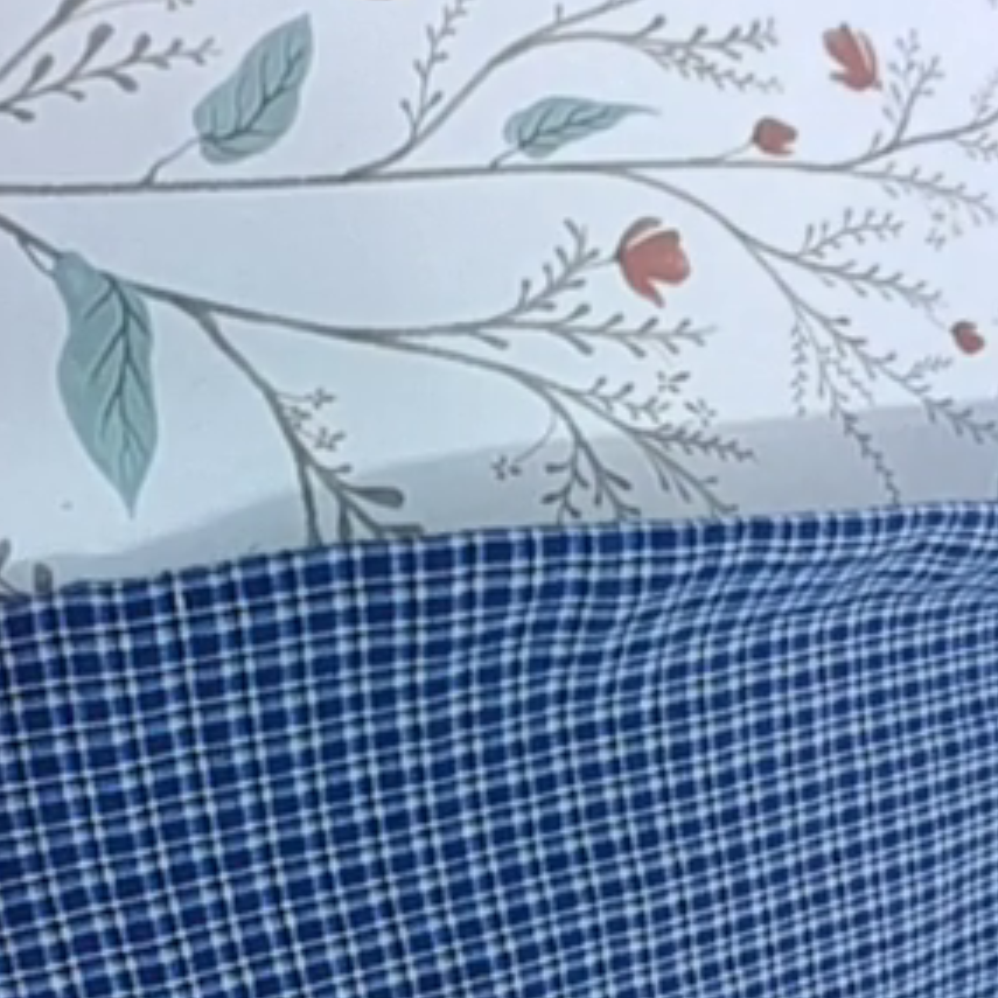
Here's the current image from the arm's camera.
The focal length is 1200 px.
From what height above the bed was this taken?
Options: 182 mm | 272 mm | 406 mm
182 mm

